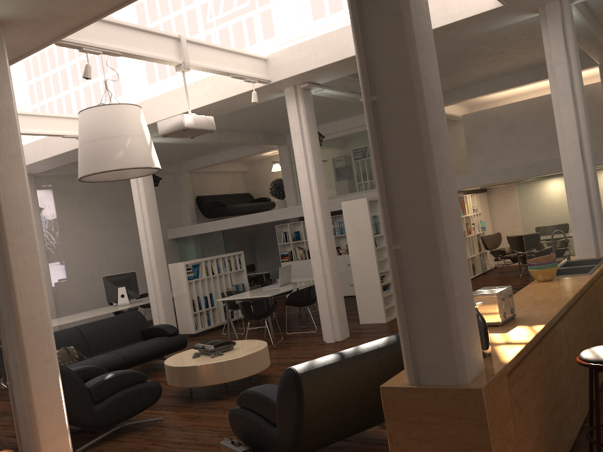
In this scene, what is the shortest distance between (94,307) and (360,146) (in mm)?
9592

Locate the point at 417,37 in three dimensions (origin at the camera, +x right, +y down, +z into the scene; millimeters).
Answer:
(710, -1161, 3753)

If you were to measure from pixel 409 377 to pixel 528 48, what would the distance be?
11.2 metres

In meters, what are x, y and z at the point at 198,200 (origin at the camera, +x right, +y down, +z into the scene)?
(-3.88, -0.97, 22.70)

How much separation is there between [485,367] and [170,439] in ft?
15.0

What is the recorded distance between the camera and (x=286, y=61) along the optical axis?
10.9m

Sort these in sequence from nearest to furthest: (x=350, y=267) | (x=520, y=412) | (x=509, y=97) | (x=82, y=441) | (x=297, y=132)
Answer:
(x=520, y=412) < (x=82, y=441) < (x=297, y=132) < (x=350, y=267) < (x=509, y=97)

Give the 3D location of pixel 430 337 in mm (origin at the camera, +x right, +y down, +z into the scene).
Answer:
(810, 697, 3786)

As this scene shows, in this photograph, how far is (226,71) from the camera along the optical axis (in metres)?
10.0

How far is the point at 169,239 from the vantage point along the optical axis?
71.2 feet

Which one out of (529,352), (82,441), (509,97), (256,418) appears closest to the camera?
(529,352)

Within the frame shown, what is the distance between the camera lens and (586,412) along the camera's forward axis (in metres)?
5.91

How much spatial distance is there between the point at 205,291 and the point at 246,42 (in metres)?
6.33

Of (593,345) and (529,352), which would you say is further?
(593,345)

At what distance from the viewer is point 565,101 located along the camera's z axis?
9.05 metres

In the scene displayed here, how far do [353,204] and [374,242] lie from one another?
0.94 m

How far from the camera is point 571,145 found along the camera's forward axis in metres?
9.05

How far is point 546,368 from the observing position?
4870mm

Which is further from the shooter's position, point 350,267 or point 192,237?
point 192,237

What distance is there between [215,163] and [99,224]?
15.0ft

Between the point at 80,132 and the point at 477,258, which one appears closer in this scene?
the point at 80,132

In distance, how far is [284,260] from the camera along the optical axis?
1941cm

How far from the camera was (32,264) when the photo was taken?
6567 mm
